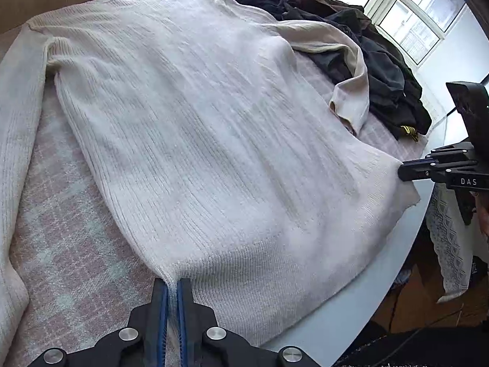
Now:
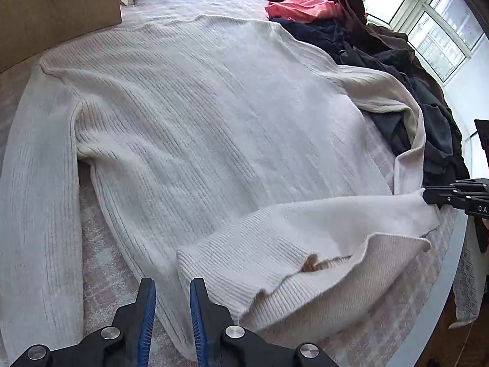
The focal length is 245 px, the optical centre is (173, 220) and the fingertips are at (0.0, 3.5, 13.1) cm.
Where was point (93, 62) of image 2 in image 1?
[67, 21]
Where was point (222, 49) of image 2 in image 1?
[170, 10]
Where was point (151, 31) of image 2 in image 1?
[115, 2]
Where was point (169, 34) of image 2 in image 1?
[129, 4]
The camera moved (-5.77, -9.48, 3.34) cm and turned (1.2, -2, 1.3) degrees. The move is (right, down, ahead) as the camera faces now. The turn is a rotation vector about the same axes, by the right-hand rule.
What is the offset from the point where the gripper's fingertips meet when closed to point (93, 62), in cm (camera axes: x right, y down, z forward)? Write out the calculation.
Same point in image 1: (67, 21)
Lens distortion: too large to triangulate
Depth ≈ 19.2 cm
Right of the camera ≈ -7.8 cm
Down from the camera ≈ -15.3 cm
From the fingertips = (right, down, depth) - fingertips = (-7.8, -15.3, 19.2) - (0.0, 3.5, 13.1) = (-7.8, -18.8, 6.1) cm
Between the fingers? no
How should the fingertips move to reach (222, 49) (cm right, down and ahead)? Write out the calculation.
Same point in image 1: (170, 10)
Lens distortion: too large to triangulate
Depth ≈ 20.9 cm
Right of the camera ≈ 5.1 cm
Down from the camera ≈ -18.0 cm
From the fingertips = (right, down, depth) - fingertips = (5.1, -18.0, 20.9) - (0.0, 3.5, 13.1) = (5.1, -21.5, 7.8) cm
Between the fingers? no
